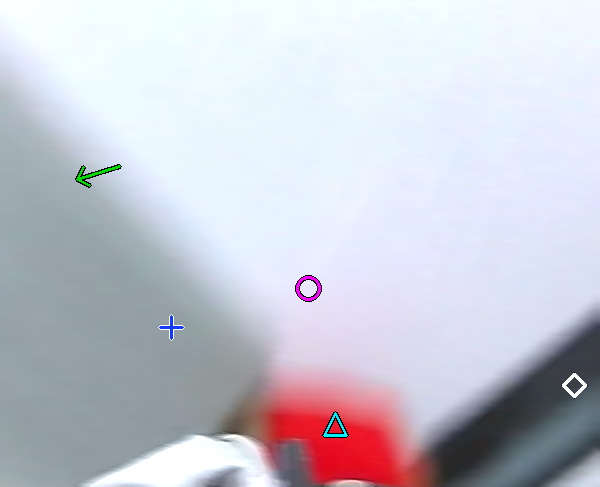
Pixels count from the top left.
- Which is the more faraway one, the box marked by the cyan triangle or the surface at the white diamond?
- the surface at the white diamond
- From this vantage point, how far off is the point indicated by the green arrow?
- around 69.6 cm
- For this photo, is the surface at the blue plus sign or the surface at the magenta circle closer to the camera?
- the surface at the blue plus sign
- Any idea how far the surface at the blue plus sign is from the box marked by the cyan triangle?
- around 26.0 cm
